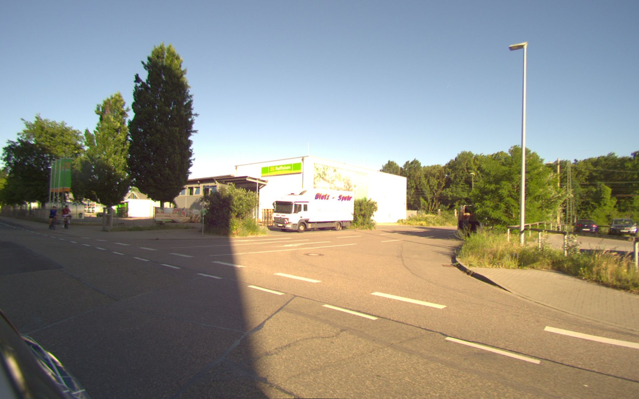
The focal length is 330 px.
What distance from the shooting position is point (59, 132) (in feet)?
136

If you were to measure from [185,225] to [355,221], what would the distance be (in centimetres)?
1630

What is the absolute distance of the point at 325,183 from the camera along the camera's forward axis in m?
41.4

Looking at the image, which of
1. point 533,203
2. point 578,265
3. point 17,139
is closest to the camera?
point 578,265

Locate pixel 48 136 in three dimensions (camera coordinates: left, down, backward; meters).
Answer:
(32.41, -7.39, -40.48)

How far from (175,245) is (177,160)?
10.5 meters

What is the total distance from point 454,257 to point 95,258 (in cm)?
1344

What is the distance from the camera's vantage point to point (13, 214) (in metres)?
53.0

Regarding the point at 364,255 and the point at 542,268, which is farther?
the point at 364,255

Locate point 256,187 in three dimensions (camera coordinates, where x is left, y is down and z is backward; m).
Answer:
(7.93, -1.50, -45.35)

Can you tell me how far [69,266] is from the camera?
8.54m

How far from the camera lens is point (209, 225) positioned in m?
25.1

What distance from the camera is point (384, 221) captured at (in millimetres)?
52155

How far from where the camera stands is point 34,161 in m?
40.0

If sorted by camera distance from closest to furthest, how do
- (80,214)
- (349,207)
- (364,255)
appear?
(364,255) < (349,207) < (80,214)

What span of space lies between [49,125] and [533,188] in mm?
53775

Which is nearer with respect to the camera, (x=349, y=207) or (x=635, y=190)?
(x=349, y=207)

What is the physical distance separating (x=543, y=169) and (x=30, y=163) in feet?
170

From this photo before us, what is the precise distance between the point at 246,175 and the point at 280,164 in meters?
7.01

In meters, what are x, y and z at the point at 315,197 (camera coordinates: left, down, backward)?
(-0.06, -0.07, -27.72)

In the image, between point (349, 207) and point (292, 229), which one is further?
point (349, 207)

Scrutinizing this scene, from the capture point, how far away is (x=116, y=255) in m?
11.9

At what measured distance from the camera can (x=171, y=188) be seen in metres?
26.4
